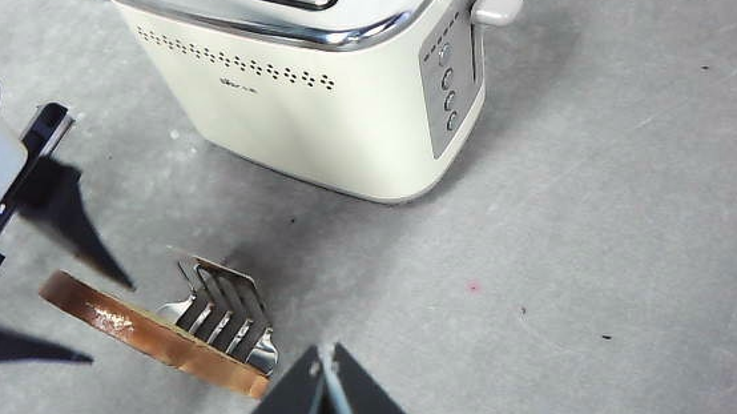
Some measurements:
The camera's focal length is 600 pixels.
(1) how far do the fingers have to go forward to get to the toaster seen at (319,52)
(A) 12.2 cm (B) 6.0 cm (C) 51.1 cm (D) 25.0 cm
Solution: D
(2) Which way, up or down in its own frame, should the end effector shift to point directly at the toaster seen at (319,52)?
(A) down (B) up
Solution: B
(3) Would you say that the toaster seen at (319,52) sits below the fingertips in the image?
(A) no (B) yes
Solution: A
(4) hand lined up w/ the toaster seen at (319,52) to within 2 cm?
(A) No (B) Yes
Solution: A
